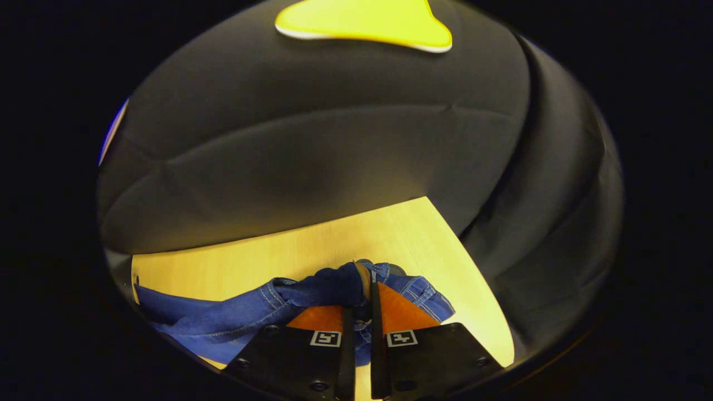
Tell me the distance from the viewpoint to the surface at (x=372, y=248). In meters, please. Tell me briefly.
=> Looking through the camera, the surface at (x=372, y=248) is about 0.328 meters away.
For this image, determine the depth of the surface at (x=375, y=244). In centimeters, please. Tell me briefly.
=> From the lens, the surface at (x=375, y=244) is about 33.3 centimeters away.
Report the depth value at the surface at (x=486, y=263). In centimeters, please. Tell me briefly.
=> Looking through the camera, the surface at (x=486, y=263) is about 46.5 centimeters away.
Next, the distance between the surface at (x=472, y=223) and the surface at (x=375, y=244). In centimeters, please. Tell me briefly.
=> Measured point to point, the surface at (x=472, y=223) and the surface at (x=375, y=244) are 38.4 centimeters apart.
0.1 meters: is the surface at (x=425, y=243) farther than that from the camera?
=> yep
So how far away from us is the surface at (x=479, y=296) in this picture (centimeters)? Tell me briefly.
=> The distance between the lens and the surface at (x=479, y=296) is 22.9 centimeters.
